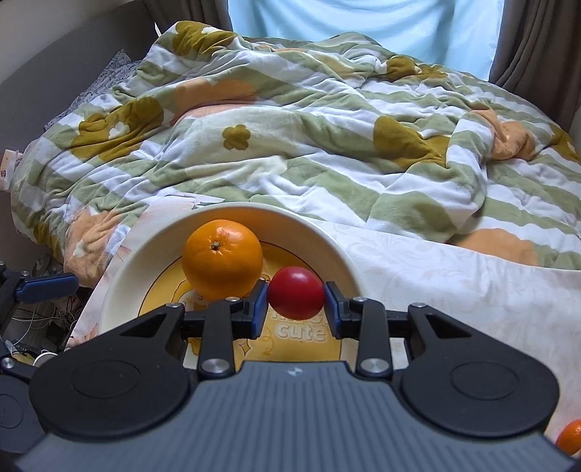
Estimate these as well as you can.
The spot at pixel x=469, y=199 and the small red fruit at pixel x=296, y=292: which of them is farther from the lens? the spot at pixel x=469, y=199
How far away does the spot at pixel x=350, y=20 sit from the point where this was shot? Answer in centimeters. 95.9 cm
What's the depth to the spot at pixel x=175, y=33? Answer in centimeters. 70.6 cm
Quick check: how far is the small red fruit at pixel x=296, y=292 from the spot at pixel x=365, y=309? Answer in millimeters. 42 mm
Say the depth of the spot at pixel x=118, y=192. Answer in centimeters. 55.2 cm
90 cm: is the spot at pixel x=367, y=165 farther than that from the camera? no
